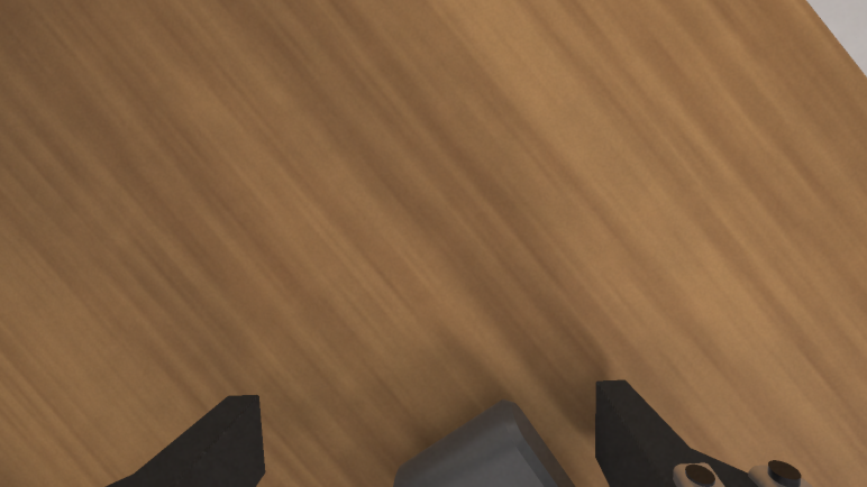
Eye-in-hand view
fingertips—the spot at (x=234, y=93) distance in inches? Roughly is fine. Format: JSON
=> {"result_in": 4}
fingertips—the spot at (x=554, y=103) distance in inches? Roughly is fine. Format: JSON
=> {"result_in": 4}
